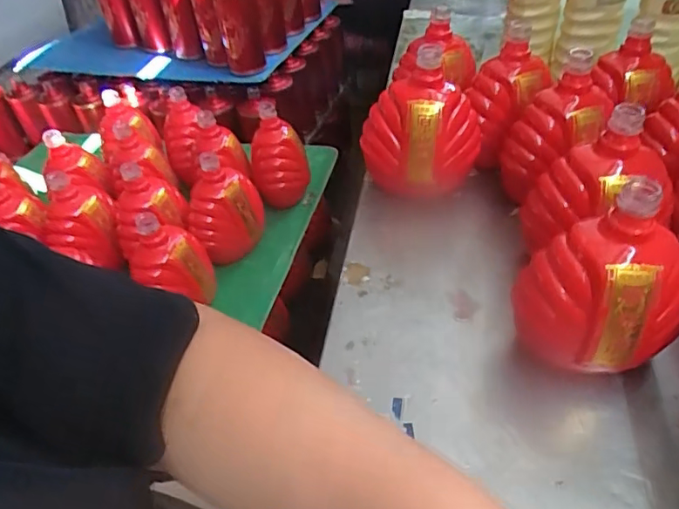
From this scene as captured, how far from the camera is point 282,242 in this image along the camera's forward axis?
855 millimetres

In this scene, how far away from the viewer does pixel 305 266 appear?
3.288 feet

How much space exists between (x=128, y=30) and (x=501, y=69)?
37.53 inches

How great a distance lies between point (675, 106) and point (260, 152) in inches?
22.93

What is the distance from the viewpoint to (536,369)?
1.474 ft

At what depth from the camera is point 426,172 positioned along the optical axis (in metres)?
0.621

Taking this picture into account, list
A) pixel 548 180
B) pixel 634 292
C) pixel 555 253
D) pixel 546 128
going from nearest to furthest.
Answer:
pixel 634 292, pixel 555 253, pixel 548 180, pixel 546 128

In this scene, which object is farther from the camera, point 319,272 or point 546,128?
point 319,272

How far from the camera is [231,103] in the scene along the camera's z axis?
45.23 inches

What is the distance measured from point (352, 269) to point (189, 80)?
84.6cm

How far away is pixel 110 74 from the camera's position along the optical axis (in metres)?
1.198

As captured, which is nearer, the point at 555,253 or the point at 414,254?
the point at 555,253

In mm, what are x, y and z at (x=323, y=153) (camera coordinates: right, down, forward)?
(-30, -199, 1050)

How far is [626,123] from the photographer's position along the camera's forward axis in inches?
17.44

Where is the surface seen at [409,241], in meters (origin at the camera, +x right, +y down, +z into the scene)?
(0.078, -0.014, 0.591)

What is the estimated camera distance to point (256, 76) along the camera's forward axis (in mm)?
1143

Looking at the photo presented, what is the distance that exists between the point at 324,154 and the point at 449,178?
1.532ft

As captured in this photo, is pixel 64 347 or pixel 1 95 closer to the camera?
pixel 64 347

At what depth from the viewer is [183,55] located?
1.201 meters

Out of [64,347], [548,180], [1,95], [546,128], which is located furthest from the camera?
[1,95]

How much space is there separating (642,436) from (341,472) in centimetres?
30.2

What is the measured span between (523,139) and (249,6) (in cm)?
65.8

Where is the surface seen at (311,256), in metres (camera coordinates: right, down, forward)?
(-0.053, 0.004, 1.031)
